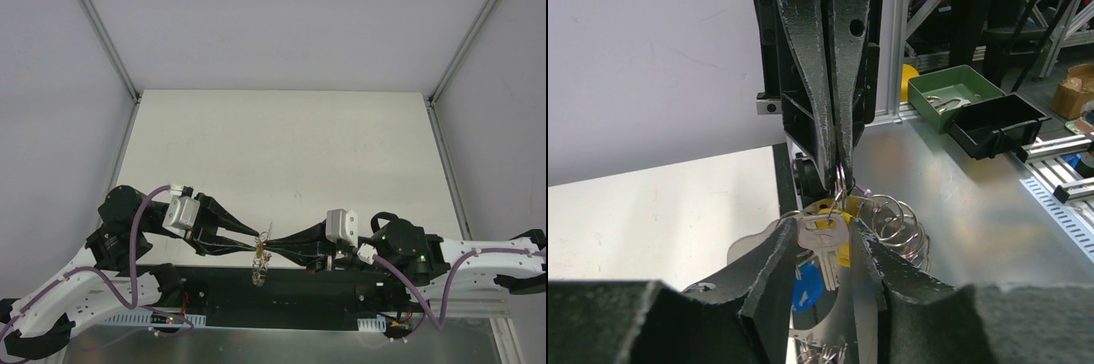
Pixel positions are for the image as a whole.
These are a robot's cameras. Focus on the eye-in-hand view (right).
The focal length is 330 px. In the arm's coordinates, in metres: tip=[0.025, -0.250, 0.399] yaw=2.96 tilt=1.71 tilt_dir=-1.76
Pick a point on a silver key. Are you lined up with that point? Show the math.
Silver key: at (824, 244)
Where the gripper would land if it went straight down: (826, 244)
Error right in the image ≈ -0.002 m
Error up in the image ≈ 0.003 m
Image right, in the arm's axes = (cos(yaw), sin(yaw)) = (cos(2.96), sin(2.96)) = (-0.984, 0.181)
Image up, in the arm's axes = (-sin(yaw), cos(yaw)) = (-0.181, -0.984)
Move = error right · image right + error up · image up = -0.002 · (-0.984, 0.181) + 0.003 · (-0.181, -0.984) = (0.001, -0.003) m
New position = tip + move = (0.025, -0.250) + (0.001, -0.003) = (0.026, -0.253) m
Length of the move = √(0.001² + (-0.003)²) = 0.003 m
Lined up (within 0.02 m)? 0.003 < 0.02, so yes
